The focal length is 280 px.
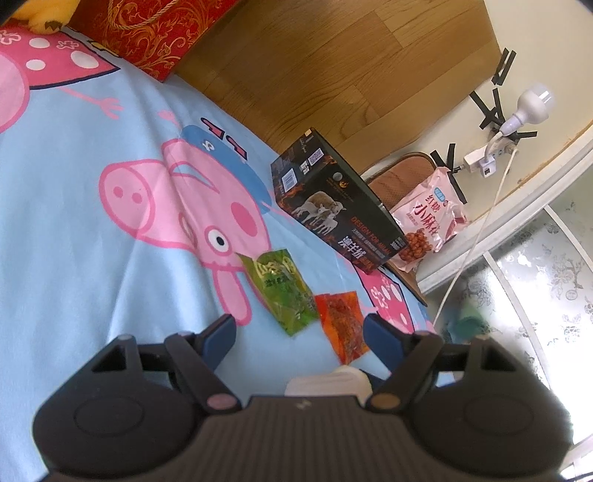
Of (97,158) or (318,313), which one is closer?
(97,158)

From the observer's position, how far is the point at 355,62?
37.6 cm

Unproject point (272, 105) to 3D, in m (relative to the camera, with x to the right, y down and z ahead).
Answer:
(-0.053, -0.256, 0.422)

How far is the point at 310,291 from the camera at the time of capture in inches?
9.92

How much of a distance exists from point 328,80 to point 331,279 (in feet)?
1.101

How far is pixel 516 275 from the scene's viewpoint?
62.4 centimetres

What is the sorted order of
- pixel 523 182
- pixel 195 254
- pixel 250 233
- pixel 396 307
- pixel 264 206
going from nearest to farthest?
pixel 195 254, pixel 250 233, pixel 264 206, pixel 396 307, pixel 523 182

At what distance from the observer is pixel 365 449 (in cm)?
4.2

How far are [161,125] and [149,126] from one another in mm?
20

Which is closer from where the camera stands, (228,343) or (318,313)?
(228,343)

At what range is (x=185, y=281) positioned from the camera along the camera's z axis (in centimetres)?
14.3

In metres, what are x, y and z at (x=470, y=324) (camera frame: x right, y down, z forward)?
(0.486, 0.202, 0.677)

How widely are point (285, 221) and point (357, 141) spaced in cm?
29.9

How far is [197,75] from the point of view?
1.152 feet

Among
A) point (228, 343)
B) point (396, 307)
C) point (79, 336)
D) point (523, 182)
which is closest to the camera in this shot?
point (79, 336)

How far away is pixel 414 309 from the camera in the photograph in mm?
546

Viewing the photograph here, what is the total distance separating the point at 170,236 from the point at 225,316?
0.196 ft

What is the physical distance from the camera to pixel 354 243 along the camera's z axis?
0.372m

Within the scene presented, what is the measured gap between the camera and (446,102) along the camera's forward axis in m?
0.436

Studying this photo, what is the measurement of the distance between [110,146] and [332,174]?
223 millimetres

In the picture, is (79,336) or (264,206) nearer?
(79,336)

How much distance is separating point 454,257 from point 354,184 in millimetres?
626

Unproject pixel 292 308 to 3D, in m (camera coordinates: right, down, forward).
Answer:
(-0.007, 0.039, 0.201)
